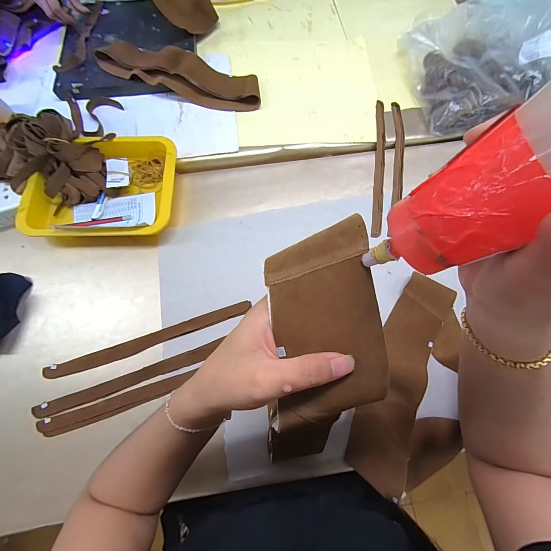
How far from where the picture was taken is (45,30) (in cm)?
63.2

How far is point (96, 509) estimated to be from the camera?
0.797 feet

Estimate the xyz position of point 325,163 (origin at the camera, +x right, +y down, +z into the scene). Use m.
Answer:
(0.098, -0.221, 0.529)

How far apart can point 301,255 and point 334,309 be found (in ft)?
0.141

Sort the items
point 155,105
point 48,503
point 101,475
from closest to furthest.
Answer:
point 101,475, point 48,503, point 155,105

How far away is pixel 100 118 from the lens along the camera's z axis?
0.550m

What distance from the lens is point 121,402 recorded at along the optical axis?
0.396 metres

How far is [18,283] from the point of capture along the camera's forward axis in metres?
0.436

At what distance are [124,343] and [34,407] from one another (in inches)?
5.68

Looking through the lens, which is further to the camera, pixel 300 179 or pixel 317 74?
pixel 317 74

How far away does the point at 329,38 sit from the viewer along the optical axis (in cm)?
64.2

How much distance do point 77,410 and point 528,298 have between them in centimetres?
51.2

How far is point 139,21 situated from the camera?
2.066 feet

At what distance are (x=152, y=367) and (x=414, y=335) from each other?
40.5cm

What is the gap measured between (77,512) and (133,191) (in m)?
0.465

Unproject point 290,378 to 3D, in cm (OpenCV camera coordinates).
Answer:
(0.9, 6.3, 16.3)

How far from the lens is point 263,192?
51.1 centimetres

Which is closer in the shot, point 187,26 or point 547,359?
point 547,359

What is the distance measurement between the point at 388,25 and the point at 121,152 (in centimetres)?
69.8

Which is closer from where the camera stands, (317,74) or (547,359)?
(547,359)

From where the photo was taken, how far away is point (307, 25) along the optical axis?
65.7cm

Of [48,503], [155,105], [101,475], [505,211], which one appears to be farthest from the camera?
[155,105]

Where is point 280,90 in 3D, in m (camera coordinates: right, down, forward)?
(0.012, -0.405, 0.586)
